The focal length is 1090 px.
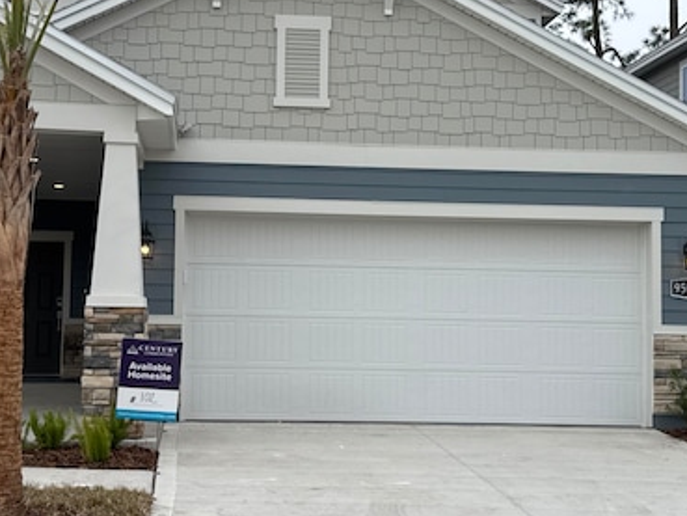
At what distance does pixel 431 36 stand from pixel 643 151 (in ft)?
8.90

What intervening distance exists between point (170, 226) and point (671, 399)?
5.81 m

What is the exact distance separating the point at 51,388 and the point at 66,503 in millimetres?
8144

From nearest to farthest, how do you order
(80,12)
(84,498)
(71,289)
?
1. (84,498)
2. (80,12)
3. (71,289)

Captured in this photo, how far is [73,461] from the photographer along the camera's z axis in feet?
28.8

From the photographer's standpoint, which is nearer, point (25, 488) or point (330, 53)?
point (25, 488)

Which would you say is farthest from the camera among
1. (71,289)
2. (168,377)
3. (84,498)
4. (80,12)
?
(71,289)

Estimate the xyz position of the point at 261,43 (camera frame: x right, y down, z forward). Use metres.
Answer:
(-0.91, -2.37, 11.99)

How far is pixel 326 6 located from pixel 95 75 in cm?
345

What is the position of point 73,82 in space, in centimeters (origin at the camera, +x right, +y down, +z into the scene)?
(-242, -157, 965)

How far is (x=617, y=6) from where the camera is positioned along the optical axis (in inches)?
1122

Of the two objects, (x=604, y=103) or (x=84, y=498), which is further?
(x=604, y=103)

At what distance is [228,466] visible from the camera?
9183mm

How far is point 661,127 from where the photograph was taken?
12.4 meters

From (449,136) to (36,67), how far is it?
4.77 m

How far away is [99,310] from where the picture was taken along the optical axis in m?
9.73

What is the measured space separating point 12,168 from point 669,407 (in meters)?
8.25

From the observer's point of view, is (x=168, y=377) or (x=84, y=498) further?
(x=168, y=377)

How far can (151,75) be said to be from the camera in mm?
11847

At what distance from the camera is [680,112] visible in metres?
12.2

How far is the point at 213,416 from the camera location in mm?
11829

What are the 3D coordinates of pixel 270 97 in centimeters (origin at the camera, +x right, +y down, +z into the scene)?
(-80, -177, 1200)

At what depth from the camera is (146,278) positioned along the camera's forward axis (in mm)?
11531
